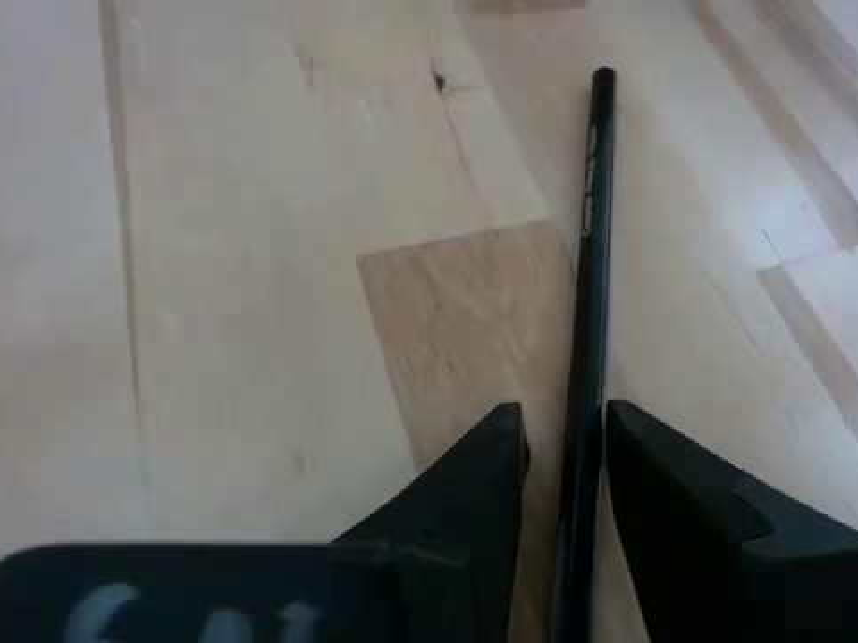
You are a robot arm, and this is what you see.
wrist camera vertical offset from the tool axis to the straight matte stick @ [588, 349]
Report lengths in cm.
Up 1.7 centimetres.
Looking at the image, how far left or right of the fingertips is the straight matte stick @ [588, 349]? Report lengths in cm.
Right 0.5 centimetres.
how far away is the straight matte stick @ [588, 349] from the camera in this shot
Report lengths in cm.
10.2 centimetres.
